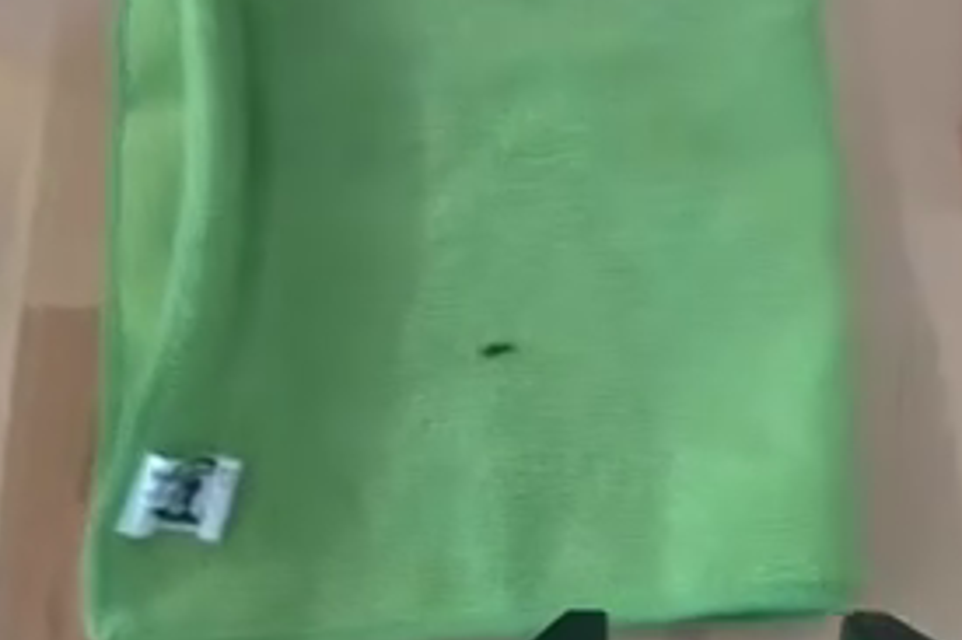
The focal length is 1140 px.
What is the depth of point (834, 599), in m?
0.279
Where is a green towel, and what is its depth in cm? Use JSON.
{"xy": [477, 320], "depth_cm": 29.8}
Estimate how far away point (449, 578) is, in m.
0.288
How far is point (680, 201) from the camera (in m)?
0.300
